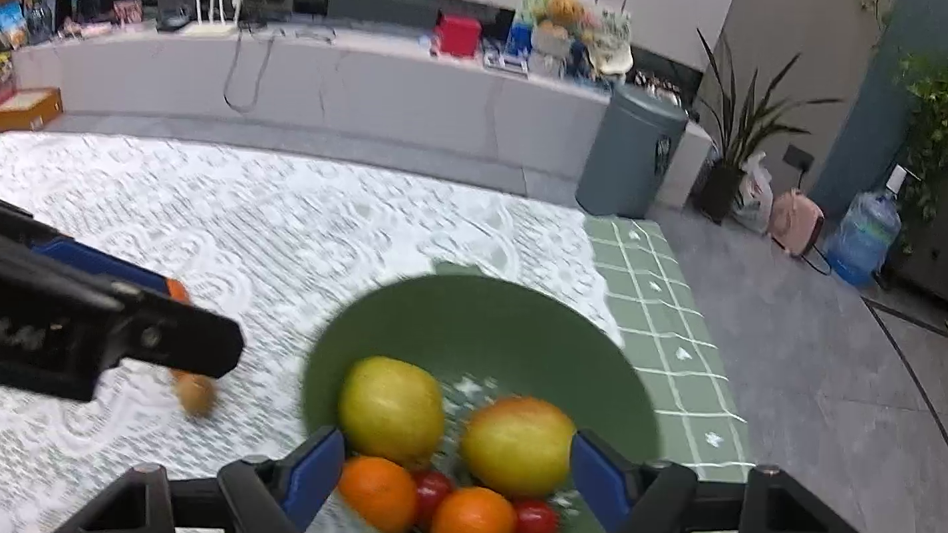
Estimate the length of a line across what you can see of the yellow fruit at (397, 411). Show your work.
Real size ≈ 6.1 cm
Endpoints: (340, 394), (443, 426)
Size in the image = sqrt((443 - 340)^2 + (426 - 394)^2) = 108 px
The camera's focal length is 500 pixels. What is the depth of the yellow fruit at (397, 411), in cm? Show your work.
Depth = focal length * real size / size in the image = 500 * 6.1 / 108 = 28.2 cm
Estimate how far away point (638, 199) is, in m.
1.44
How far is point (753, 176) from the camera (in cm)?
163.8
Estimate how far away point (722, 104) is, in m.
1.59
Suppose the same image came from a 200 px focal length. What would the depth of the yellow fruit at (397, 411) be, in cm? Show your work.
Depth = focal length * real size / size in the image = 200 * 6.1 / 108 = 11.3 cm
